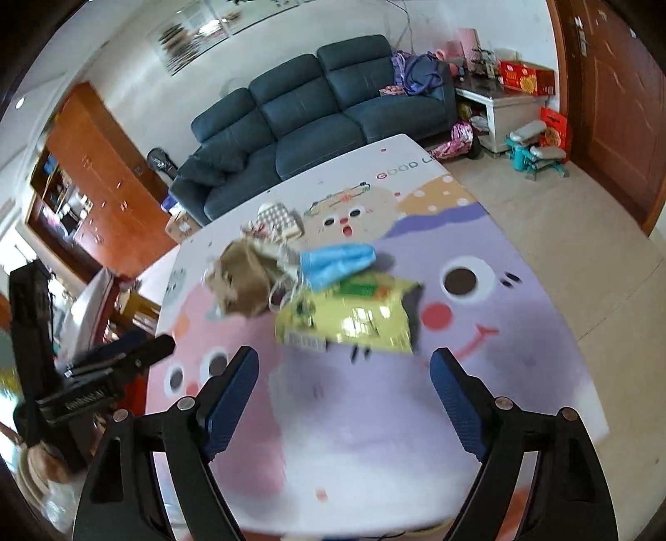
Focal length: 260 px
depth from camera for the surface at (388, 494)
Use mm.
The depth is 164 mm.
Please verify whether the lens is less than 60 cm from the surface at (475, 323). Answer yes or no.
Yes
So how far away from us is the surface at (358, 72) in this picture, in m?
I'd say 1.395 m.
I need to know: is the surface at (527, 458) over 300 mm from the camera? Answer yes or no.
No
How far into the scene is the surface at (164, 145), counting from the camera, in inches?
Looks like 67.0 in.
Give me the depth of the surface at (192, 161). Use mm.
Close to 1338 mm.
